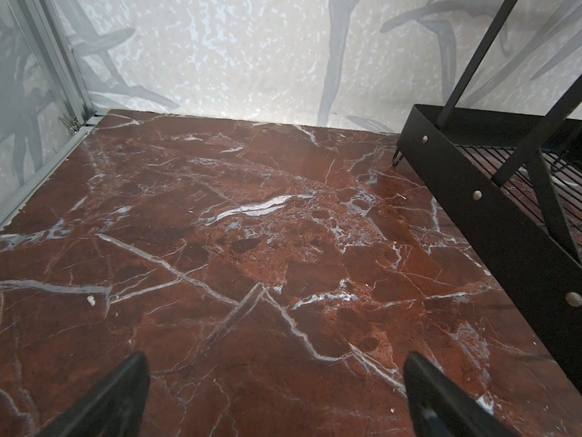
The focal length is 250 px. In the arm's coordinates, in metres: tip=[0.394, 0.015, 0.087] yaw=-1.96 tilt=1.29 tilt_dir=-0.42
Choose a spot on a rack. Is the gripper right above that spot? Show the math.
Rack: at (505, 217)
Going straight down, the gripper lands at: (266, 417)
Gap right in the picture ~ 0.177 m
Gap up in the picture ~ 0.109 m
Picture right, in the arm's axes = (cos(yaw), sin(yaw)) = (cos(-1.96), sin(-1.96)) = (-0.379, -0.925)
Picture up, in the arm's axes = (-sin(yaw), cos(yaw)) = (0.925, -0.379)
Move = gap right * picture right + gap up * picture up = 0.177 * (-0.379, -0.925) + 0.109 * (0.925, -0.379) = (0.034, -0.205) m
New position = tip + move = (0.394, 0.015) + (0.034, -0.205) = (0.428, -0.190) m
Length of the move = sqrt(0.034**2 + (-0.205)**2) = 0.208 m
Lined up (within 0.02 m)? 0.208 >= 0.02, so no
